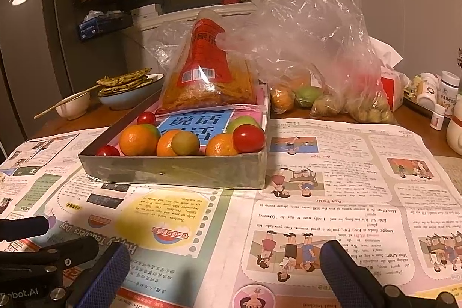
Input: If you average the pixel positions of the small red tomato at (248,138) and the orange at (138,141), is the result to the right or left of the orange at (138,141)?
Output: right
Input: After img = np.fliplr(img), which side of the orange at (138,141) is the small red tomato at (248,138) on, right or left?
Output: left
